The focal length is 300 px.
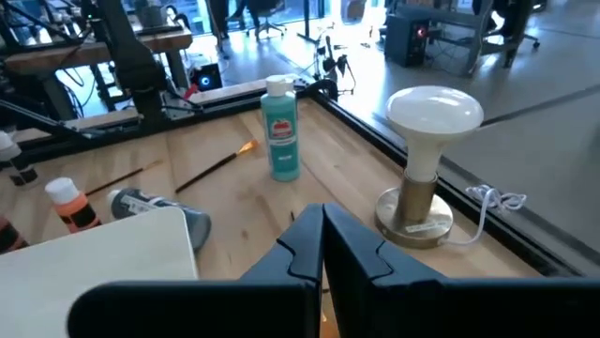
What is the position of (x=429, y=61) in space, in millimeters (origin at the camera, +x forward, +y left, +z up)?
(3334, -1439, 1146)

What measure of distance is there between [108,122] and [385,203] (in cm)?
64.3

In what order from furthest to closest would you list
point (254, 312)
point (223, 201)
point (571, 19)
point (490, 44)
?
point (571, 19)
point (490, 44)
point (223, 201)
point (254, 312)

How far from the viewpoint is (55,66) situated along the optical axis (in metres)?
1.335

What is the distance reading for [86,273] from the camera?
1.096ft

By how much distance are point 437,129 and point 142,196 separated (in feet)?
1.194

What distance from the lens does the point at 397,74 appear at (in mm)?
3167

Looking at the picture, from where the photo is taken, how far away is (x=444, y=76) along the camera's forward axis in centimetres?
303.1

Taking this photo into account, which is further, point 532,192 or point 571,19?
point 571,19

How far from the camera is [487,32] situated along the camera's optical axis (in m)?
3.080

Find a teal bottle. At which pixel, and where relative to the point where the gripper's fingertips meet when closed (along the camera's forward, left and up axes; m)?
[280,130], offset (0.330, 0.036, 0.069)

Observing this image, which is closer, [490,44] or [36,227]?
[36,227]

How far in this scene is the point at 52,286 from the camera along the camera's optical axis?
0.326m

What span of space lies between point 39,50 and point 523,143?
2.772 meters

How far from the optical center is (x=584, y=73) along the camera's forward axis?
2.844 m

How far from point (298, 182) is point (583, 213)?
1723 mm

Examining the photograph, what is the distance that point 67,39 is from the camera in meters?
1.414

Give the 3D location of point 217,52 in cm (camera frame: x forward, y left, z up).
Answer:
(412.7, 110.4, 154.2)
